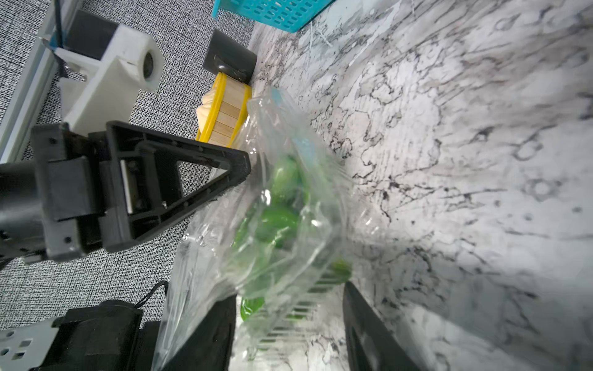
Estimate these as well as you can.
1. What's the distance from my viewpoint to the teal basket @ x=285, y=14?
10.1 inches
2. Aligning with the teal basket. Lateral correction? Vertical correction?
left: 0.3 inches, up: 5.6 inches
